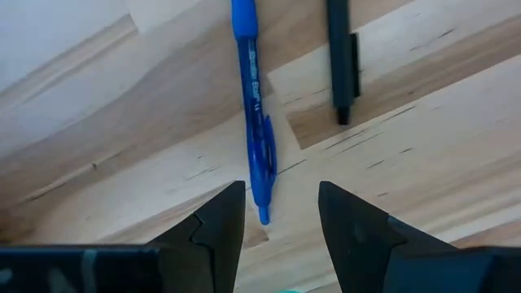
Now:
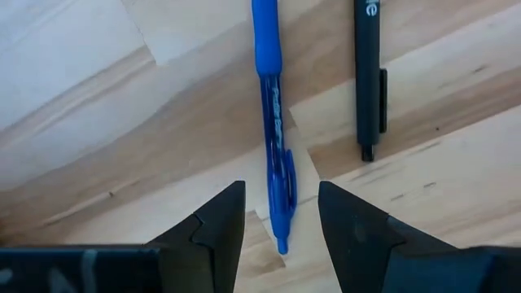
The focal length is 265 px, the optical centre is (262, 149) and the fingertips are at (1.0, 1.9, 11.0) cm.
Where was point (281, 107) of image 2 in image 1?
[258, 70]
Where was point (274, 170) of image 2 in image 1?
[253, 137]
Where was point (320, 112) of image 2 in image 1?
[297, 77]
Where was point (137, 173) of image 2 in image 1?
[119, 144]
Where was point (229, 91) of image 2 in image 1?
[209, 57]
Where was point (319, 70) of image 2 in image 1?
[295, 35]
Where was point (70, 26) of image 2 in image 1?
out of view
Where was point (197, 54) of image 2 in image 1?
[178, 21]
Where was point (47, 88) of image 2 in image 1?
[33, 57]
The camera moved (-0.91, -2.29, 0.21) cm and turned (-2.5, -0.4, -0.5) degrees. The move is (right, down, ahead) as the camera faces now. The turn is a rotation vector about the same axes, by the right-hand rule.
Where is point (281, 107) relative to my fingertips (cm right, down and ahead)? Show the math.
In image 1: (258, 70)
Lens distortion: small
Corrected for the turn = (258, 70) rotated by (2.5, 0.4, 0.5) degrees = (261, 57)
Shift in y = 57 - 107 = -50 px
Pixels from centre = 57 - 149 = -92 px
Depth = (focal length · move down - pixels from centre · move ahead) / shift = (265 · (-2.29) - (-92) · 0.21) / (-50) = (-606.85 - (-19.32)) / (-50) = -587.53 / (-50) = 11.8 cm
Right of the camera = (x - centre x) · depth / focal length = (281 - 262) · 11.8 / 265 = 0.8 cm
Down from the camera = (y - centre y) · depth / focal length = (107 - 149) · 11.8 / 265 = -1.9 cm
Offset = (right, down, depth) - fingertips = (0.8, -1.9, 11.8) - (1.0, 1.9, 11.0) = (-0.2, -3.8, 0.8) cm
If I closed now, would that point be between the fingertips? no
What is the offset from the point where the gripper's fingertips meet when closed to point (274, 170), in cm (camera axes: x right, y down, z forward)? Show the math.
In image 1: (253, 137)
Lens distortion: small
Corrected for the turn = (253, 137) rotated by (2.5, 0.4, 0.5) degrees = (255, 125)
Shift in y = 125 - 170 = -45 px
Pixels from centre = 125 - 149 = -24 px
Depth = (focal length · move down - pixels from centre · move ahead) / shift = (265 · (-2.29) - (-24) · 0.21) / (-45) = (-606.85 - (-5.04)) / (-45) = -601.81 / (-45) = 13.4 cm
Right of the camera = (x - centre x) · depth / focal length = (274 - 262) · 13.4 / 265 = 0.6 cm
Down from the camera = (y - centre y) · depth / focal length = (170 - 149) · 13.4 / 265 = 1.1 cm
Offset = (right, down, depth) - fingertips = (0.6, 1.1, 13.4) - (1.0, 1.9, 11.0) = (-0.4, -0.8, 2.4) cm
If I closed now, would that point be between the fingertips? no
